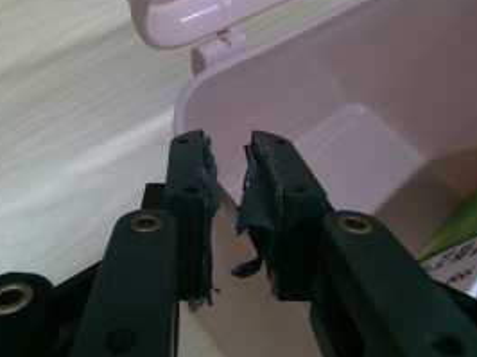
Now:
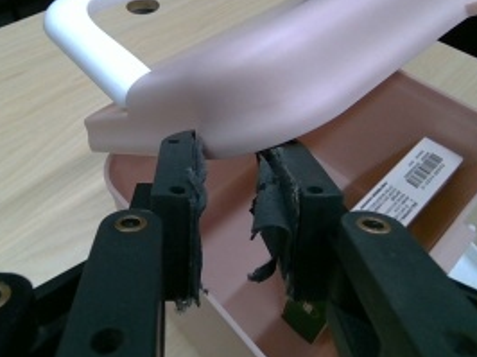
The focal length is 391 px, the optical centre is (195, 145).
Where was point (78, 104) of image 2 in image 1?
[76, 7]
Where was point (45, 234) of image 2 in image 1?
[27, 186]
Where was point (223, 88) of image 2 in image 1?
moved
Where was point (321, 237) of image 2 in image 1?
on the gripper
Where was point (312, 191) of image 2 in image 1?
on the gripper
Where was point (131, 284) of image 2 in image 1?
on the gripper
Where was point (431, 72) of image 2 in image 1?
out of view
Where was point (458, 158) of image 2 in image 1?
out of view
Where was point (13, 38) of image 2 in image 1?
out of view
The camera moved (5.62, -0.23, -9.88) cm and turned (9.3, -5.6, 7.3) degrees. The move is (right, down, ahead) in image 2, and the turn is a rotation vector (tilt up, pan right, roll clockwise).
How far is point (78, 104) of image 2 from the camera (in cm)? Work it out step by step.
Match in image 1: (76, 7)
Lens distortion: small
With the camera's turn undone = (76, 7) rotated by (-9.3, 5.6, -7.3) degrees = (109, 90)
Shift in x = 109 − 78 = 31 px
Pixels from centre = 109 − 195 = -86 px
Depth = (focal length × move right − pixels from centre × move ahead) / shift = (391 × 5.62 − (-86) × (-9.88)) / 31 = (2197.42 − 849.68) / 31 = 1347.74 / 31 = 43.5 cm
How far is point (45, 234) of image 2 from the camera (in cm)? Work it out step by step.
Match in image 1: (27, 186)
Lens distortion: small
With the camera's turn undone = (27, 186) rotated by (-9.3, 5.6, -7.3) degrees = (76, 268)
Shift in y = 268 − 234 = 34 px
Pixels from centre = 268 − 145 = 123 px
Depth = (focal length × move down − pixels from centre × move ahead) / shift = (391 × (-0.23) − 123 × (-9.88)) / 34 = (-89.93 − (-1215.24)) / 34 = 1125.31 / 34 = 33.1 cm
